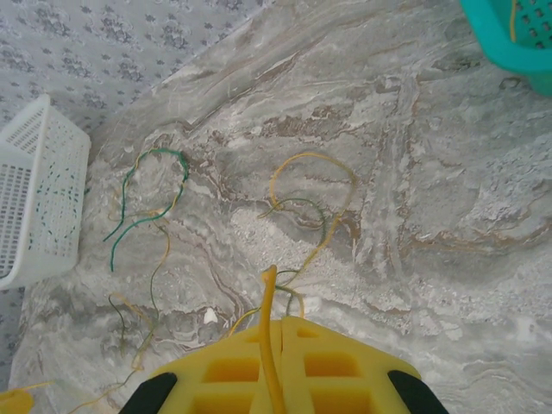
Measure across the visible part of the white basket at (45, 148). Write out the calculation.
Physical span ≈ 32.5 cm
Opposite edges: (45, 95), (45, 278)
Apparent span = 278 - 95 = 183 px
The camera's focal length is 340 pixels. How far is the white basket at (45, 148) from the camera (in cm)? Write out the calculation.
Depth = focal length · physical span / apparent span = 340 · 32.5 / 183 = 60.4 cm
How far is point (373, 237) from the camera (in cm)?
30.9
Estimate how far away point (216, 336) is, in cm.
38.1
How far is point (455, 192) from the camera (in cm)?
27.9
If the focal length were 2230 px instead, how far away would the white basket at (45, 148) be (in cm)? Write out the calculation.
Depth = focal length · physical span / apparent span = 2230 · 32.5 / 183 = 396.0 cm
